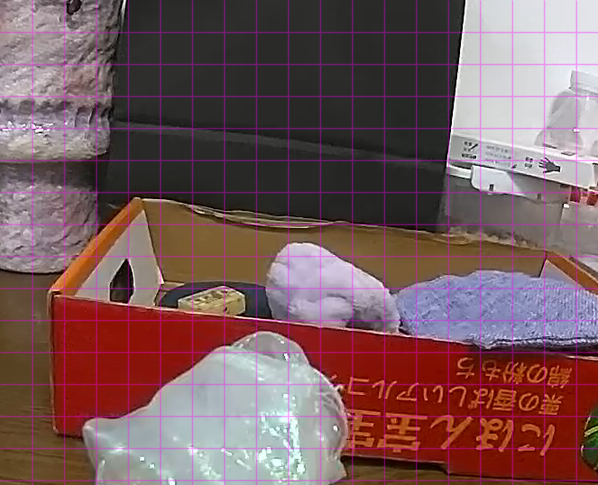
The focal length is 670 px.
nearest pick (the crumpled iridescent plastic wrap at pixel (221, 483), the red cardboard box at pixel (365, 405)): the crumpled iridescent plastic wrap
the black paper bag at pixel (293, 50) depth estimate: 19.1 in
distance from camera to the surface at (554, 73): 23.8 in
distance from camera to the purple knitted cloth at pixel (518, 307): 13.0 in
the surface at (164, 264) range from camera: 19.6 in
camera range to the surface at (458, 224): 21.1 in
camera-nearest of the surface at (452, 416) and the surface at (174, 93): the surface at (452, 416)
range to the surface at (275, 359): 5.6 in
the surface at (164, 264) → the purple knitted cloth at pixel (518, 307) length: 10.7 in
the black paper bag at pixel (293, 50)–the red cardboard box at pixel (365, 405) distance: 11.4 in
